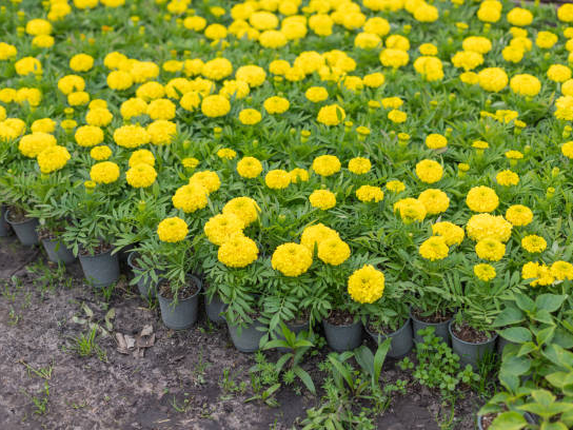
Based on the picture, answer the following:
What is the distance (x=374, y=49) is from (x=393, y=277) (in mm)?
2585

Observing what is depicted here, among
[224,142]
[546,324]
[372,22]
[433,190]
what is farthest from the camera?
[372,22]

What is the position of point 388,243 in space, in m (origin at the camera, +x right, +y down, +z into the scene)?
(0.55, 0.16, 3.32)

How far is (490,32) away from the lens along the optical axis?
5.25m

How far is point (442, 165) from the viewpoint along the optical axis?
3.79 m

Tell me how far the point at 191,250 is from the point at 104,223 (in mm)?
630

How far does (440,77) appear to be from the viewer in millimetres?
4666

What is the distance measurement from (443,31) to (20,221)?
3.82 meters

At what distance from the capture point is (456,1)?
566cm

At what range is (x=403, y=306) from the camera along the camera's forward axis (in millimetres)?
3247

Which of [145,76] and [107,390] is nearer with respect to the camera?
[107,390]

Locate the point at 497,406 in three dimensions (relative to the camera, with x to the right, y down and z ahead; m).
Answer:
(0.96, 0.87, 2.78)

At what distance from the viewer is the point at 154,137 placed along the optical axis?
4065 mm

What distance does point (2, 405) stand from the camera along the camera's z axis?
3254 millimetres

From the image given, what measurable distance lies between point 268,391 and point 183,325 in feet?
2.49

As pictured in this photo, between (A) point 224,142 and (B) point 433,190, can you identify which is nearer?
(B) point 433,190

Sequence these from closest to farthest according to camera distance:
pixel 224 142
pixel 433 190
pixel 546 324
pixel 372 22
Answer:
pixel 546 324 → pixel 433 190 → pixel 224 142 → pixel 372 22

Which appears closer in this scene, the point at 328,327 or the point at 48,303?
the point at 328,327

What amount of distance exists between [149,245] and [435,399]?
1.74 meters

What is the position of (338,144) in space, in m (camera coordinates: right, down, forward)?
(0.35, -0.46, 4.05)

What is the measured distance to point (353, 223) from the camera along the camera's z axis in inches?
140

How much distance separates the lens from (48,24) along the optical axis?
18.4ft

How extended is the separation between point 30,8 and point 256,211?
14.2 ft
